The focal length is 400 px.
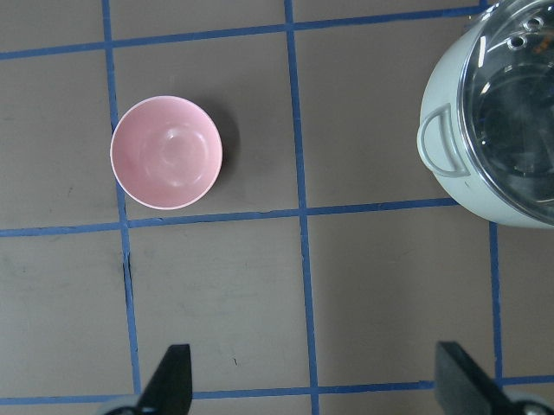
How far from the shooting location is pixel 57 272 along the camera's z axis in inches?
21.57

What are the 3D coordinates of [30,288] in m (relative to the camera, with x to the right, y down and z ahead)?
(-0.345, 0.113, 0.551)

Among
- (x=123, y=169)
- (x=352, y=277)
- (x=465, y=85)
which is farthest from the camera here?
(x=352, y=277)

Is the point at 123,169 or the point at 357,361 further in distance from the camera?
the point at 357,361

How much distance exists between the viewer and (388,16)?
509 millimetres

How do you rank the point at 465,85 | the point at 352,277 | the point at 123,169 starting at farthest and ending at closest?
the point at 352,277 > the point at 123,169 > the point at 465,85

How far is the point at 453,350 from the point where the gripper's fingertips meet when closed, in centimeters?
5.4

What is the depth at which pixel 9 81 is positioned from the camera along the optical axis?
1.776 feet

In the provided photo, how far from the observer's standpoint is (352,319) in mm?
527

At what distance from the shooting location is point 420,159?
51.4cm

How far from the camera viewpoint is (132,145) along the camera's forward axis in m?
0.506

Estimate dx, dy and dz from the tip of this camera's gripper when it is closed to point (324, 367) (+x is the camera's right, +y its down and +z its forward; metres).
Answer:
(0.046, 0.155, 0.371)

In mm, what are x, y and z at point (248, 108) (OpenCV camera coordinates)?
(-42, -129, 524)

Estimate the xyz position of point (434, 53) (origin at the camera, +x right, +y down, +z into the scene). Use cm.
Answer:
(19.5, -19.5, 50.8)

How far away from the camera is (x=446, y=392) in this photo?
13.7 cm

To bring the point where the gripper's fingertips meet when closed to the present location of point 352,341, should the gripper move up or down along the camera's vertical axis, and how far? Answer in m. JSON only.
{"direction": "down", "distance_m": 0.119}

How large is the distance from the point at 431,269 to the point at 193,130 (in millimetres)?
356

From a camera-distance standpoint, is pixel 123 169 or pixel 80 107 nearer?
pixel 123 169

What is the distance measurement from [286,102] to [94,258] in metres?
0.333

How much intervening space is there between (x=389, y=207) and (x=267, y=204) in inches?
6.20

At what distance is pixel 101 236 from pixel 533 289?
0.571 meters

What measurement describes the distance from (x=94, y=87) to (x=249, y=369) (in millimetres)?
431

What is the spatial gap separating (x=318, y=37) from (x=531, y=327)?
46.4 cm

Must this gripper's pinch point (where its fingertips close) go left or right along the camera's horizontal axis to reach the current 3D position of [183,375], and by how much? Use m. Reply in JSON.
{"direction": "left", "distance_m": 0.045}

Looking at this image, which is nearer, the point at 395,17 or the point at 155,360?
the point at 395,17

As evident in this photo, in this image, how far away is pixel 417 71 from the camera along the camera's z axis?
510 mm

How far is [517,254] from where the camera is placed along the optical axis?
511mm
